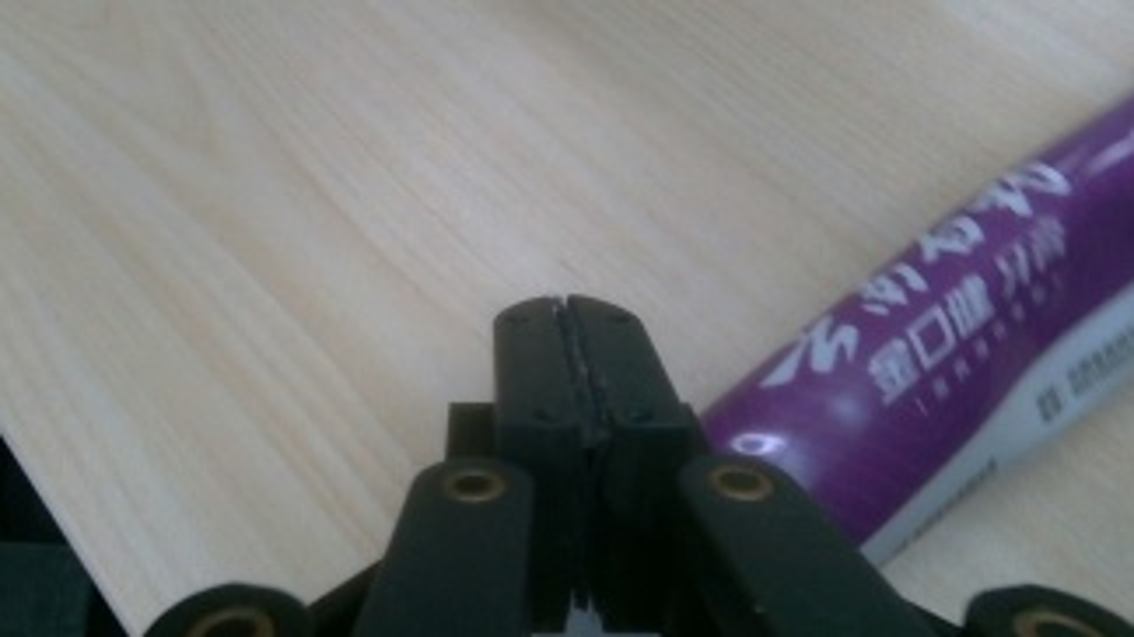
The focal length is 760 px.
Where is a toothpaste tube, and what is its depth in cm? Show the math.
Location: (1069, 274)
Edge pixels: (953, 215), (1092, 404)
Size in pixels = sqrt((1092 - 953)^2 + (404 - 215)^2) = 235 px
True size ≈ 3.8 cm
Depth = focal length * true size / size in pixels = 760 * 3.8 / 235 = 12.3 cm
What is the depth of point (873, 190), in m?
0.142
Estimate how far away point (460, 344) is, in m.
0.136
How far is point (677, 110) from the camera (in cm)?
15.2
